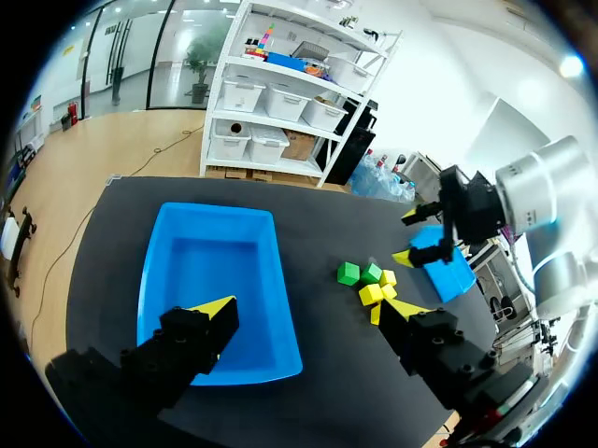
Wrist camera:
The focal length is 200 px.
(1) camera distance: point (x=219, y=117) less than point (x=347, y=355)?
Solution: no
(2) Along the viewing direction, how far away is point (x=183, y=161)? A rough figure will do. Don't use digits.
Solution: one hundred thirty-seven centimetres
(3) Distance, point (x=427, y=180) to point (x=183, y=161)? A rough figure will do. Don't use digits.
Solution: three hundred twenty-eight centimetres
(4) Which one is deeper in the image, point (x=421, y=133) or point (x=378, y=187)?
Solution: point (x=421, y=133)
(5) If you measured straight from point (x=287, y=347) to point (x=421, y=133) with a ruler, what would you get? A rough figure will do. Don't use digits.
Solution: three hundred five centimetres
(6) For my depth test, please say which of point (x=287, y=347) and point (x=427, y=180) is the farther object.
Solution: point (x=427, y=180)
